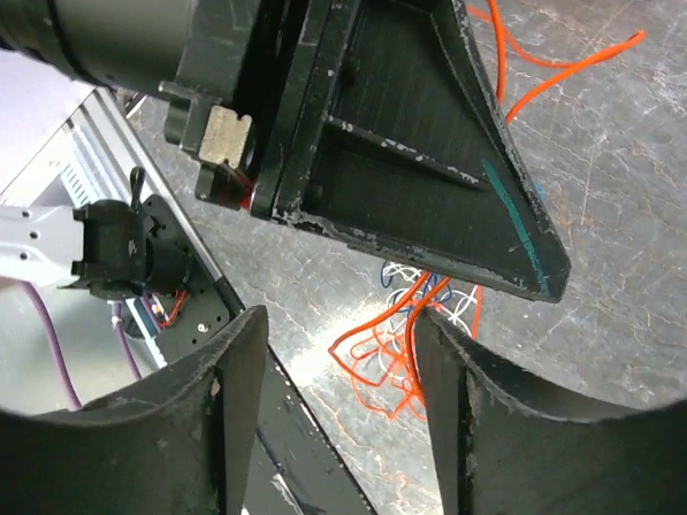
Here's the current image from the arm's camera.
i need the depth for the point at (452, 93) Answer: around 11.3 cm
Quick one: the point at (192, 443) nearer the lens than the point at (296, 501)? (Y/N) Answer: Y
distance from the point at (192, 443) to the point at (457, 159)? Answer: around 8.8 cm
How far does the camera sit from the point at (325, 189)? Answer: around 11.0 cm
